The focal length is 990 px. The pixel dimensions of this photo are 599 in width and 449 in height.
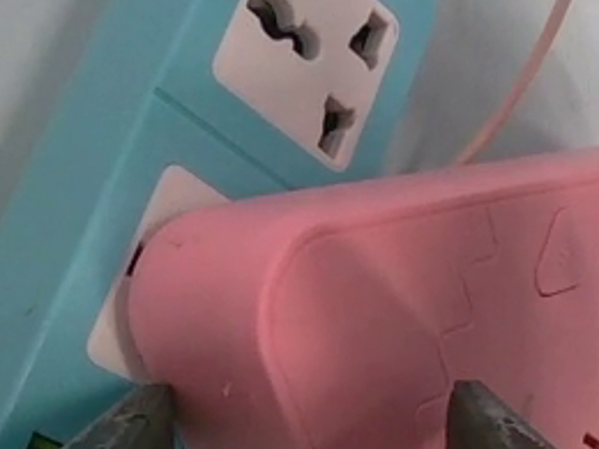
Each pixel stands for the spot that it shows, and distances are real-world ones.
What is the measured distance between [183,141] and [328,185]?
1.19 inches

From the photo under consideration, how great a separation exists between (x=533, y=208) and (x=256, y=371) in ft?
0.207

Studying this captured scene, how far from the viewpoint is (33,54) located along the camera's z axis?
196 millimetres

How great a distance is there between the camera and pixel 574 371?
174 millimetres

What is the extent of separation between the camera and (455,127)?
0.228m

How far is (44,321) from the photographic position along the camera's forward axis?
13.9cm

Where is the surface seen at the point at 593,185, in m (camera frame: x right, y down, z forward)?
(0.054, -0.007, 0.180)

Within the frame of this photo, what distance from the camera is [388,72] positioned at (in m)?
0.182

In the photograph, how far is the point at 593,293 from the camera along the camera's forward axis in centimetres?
17.9

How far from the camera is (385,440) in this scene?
0.141 m

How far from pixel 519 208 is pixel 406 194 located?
0.087ft

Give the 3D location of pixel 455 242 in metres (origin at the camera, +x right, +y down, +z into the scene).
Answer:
(0.024, 0.003, 0.152)

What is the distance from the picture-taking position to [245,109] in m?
0.160

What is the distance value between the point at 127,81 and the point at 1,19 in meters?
0.053

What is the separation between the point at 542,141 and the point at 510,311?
85 mm

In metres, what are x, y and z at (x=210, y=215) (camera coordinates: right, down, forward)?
(-0.013, -0.001, 0.143)

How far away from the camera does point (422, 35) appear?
188mm
